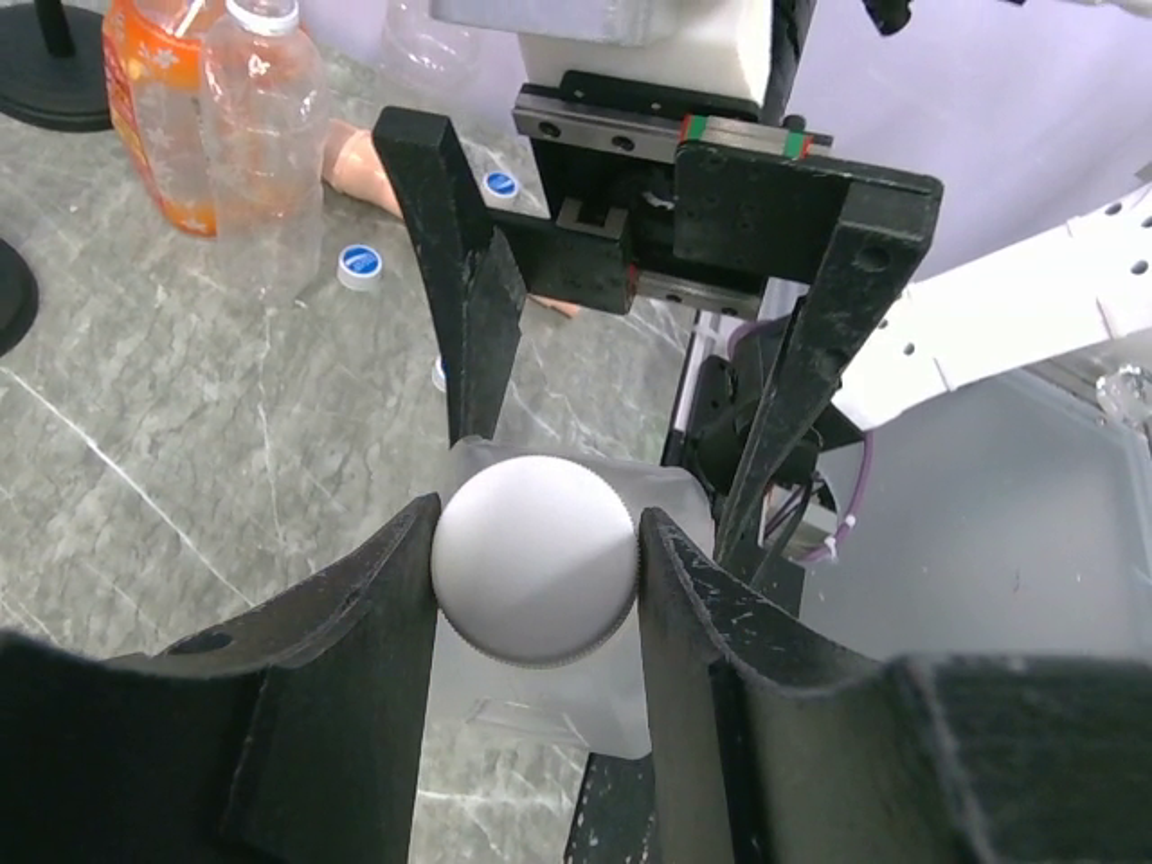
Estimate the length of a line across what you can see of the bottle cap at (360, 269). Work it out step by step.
Real size ≈ 3.3 cm
Edges: (360, 245), (360, 290)
Size in pixels = 290 − 245 = 45 px
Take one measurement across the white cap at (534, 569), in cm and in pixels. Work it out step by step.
Real size ≈ 3.8 cm
Edges: (534, 456), (534, 665)
Size in pixels = 665 − 456 = 209 px
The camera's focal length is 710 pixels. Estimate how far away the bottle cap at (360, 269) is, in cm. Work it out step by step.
Depth = focal length × real size ÷ size in pixels = 710 × 3.3 ÷ 45 = 52.1 cm
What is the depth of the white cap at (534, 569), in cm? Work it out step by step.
Depth = focal length × real size ÷ size in pixels = 710 × 3.8 ÷ 209 = 12.9 cm
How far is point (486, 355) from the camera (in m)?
0.230
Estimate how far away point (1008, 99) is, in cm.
53.6
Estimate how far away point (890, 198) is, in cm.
15.2
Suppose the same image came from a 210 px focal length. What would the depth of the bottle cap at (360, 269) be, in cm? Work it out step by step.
Depth = focal length × real size ÷ size in pixels = 210 × 3.3 ÷ 45 = 15.4 cm
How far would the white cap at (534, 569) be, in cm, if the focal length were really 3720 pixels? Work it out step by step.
Depth = focal length × real size ÷ size in pixels = 3720 × 3.8 ÷ 209 = 67.6 cm
